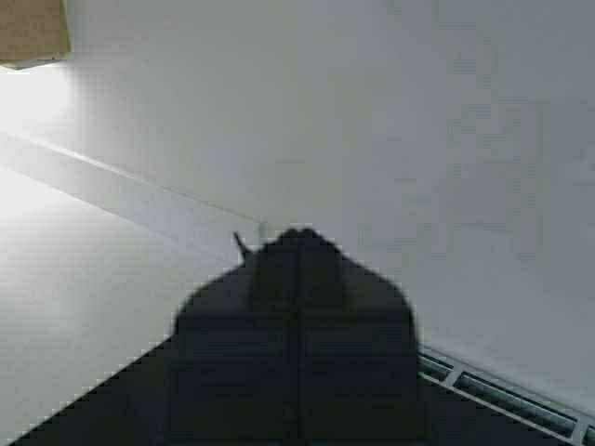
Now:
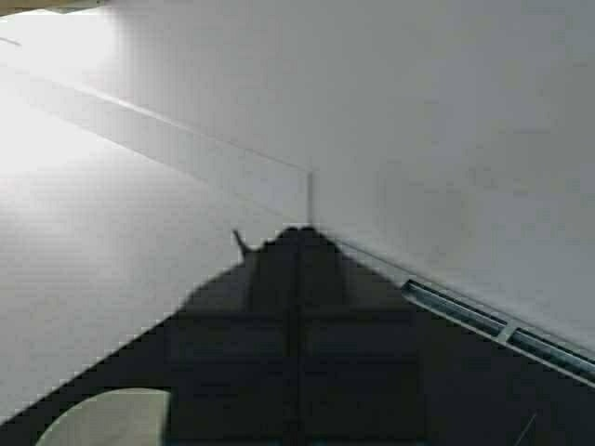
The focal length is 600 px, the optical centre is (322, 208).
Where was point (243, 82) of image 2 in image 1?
[197, 135]
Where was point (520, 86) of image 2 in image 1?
[459, 141]
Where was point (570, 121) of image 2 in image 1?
[506, 174]
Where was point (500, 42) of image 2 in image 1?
[439, 100]
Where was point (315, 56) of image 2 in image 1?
[267, 111]
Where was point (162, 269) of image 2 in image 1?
[113, 323]
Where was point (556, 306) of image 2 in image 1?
[502, 352]
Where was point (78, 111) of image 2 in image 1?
[33, 163]
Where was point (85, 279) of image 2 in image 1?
[34, 334]
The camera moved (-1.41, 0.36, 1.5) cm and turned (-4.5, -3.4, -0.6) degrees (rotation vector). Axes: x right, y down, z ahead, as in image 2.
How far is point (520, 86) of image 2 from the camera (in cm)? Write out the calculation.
In image 1: (459, 141)
Lens distortion: small
Corrected for the turn = (459, 141) rotated by (4.5, 3.4, 0.6) degrees = (500, 93)
Shift in x = 500 − 520 = -20 px
Pixels from centre = 500 − 322 = 178 px
Depth = (focal length × move right − pixels from centre × move ahead) ÷ shift = (600 × (-1.41) − 178 × 1.5) ÷ (-20) = (-846 − 267) ÷ (-20) = -1113 ÷ (-20) = 55.6 cm
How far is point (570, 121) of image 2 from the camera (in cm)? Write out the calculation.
In image 1: (506, 174)
Lens distortion: small
Corrected for the turn = (506, 174) rotated by (4.5, 3.4, 0.6) degrees = (548, 127)
Shift in x = 548 − 570 = -22 px
Pixels from centre = 548 − 322 = 226 px
Depth = (focal length × move right − pixels from centre × move ahead) ÷ shift = (600 × (-1.41) − 226 × 1.5) ÷ (-22) = (-846 − 339) ÷ (-22) = -1185 ÷ (-22) = 53.9 cm
